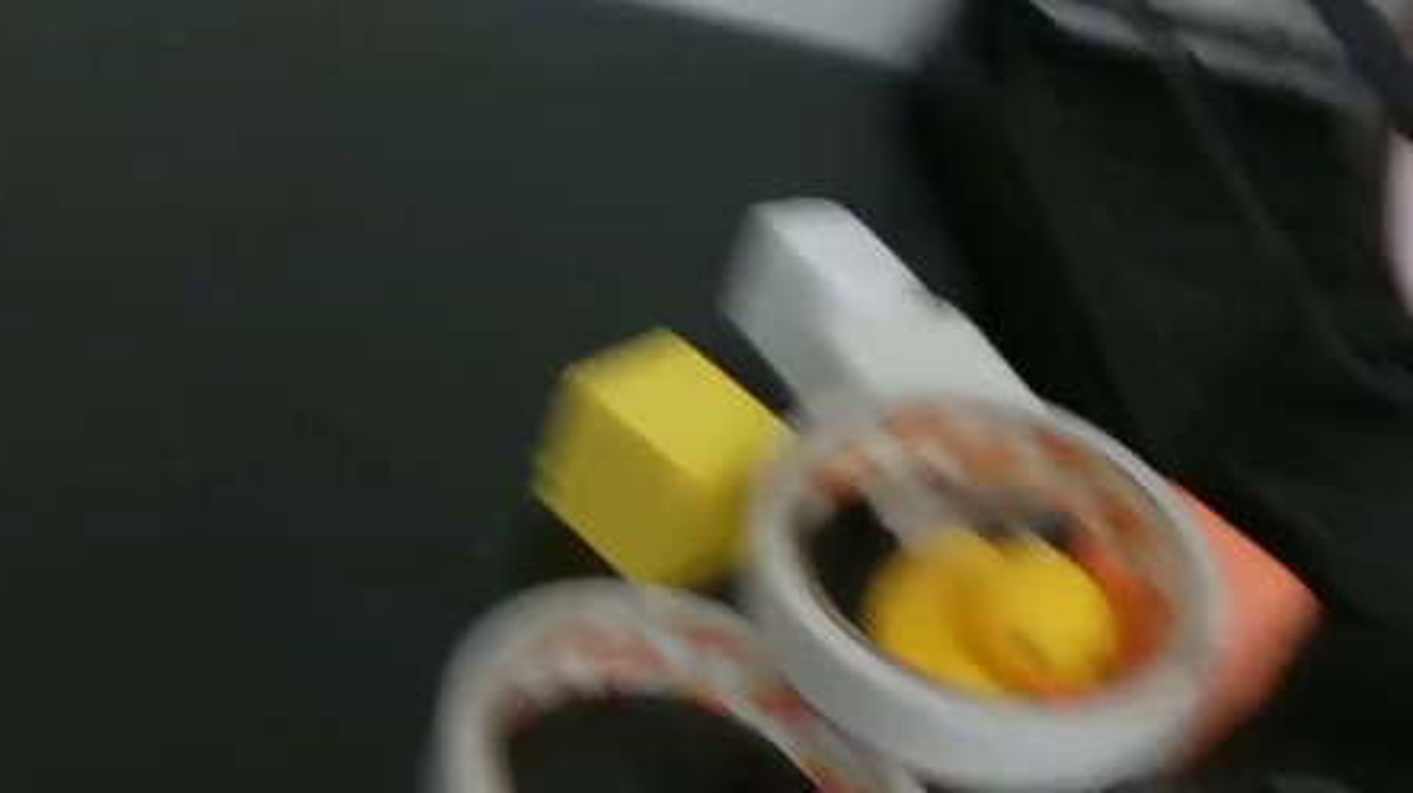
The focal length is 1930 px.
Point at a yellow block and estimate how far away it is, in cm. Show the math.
Location: (660, 442)
Edges: (614, 568), (692, 349)
Size in the image = √((692 - 614)² + (568 - 349)²) = 232 px
Actual size ≈ 5.3 cm
Distance = focal length × actual size / size in the image = 1930 × 5.3 / 232 = 44.1 cm
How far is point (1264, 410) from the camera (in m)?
0.538
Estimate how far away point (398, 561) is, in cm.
41.7
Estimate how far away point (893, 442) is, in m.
0.426
